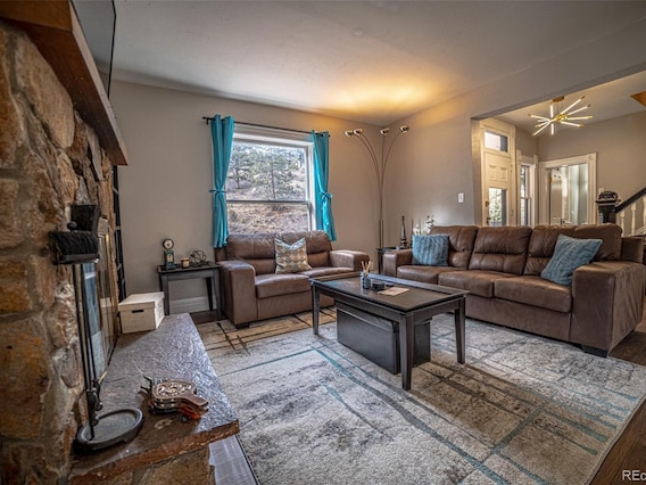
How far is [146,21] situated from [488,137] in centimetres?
481

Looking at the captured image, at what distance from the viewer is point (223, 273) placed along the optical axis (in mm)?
3230

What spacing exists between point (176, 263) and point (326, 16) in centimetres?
287

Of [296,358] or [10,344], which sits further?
[296,358]

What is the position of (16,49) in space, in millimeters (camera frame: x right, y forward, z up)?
(-668, 686, 421)

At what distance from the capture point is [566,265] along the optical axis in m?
2.37

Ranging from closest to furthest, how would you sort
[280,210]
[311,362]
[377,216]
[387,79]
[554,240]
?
[311,362] → [554,240] → [387,79] → [280,210] → [377,216]

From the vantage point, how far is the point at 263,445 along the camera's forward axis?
1.39m

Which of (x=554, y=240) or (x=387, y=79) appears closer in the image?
(x=554, y=240)

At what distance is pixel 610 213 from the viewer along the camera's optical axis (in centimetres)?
413

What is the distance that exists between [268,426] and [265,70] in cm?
316

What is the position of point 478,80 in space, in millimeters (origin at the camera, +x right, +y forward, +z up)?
(1847, 3546, 1922)

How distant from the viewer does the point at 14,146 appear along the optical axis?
2.23 ft

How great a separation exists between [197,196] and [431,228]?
3.01 m

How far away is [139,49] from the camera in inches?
108

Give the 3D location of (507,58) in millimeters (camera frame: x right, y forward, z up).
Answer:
(1908, 3070, 1892)

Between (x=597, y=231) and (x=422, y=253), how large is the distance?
1600 millimetres

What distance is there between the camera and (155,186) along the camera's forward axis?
11.3 feet

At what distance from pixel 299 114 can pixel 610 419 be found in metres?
4.26

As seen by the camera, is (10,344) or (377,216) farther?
(377,216)

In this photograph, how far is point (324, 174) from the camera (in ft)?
14.4

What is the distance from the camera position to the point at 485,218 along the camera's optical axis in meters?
4.13

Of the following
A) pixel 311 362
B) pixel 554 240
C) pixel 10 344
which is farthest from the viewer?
pixel 554 240
